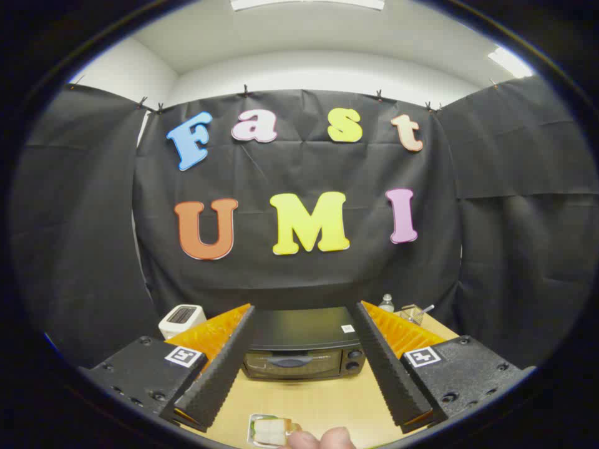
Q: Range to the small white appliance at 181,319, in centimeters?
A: 55.6
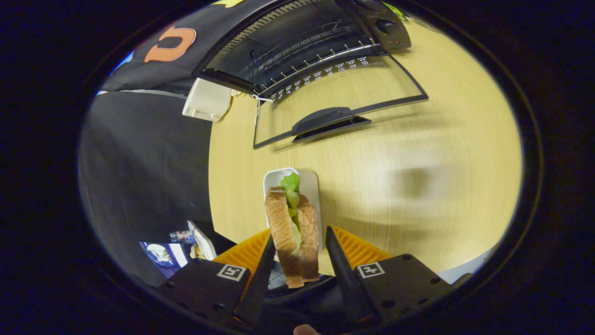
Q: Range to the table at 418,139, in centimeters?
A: 13.5
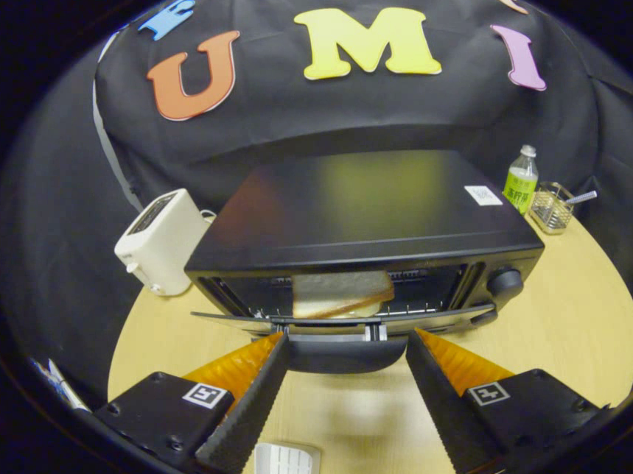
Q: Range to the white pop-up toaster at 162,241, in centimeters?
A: 37.6
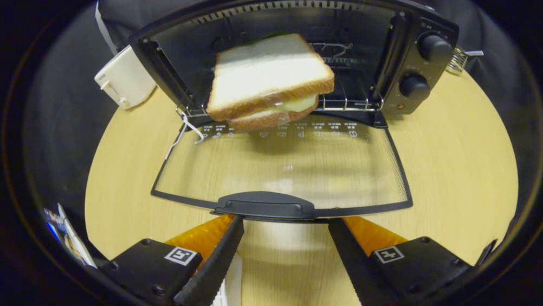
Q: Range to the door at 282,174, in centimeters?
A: 19.0
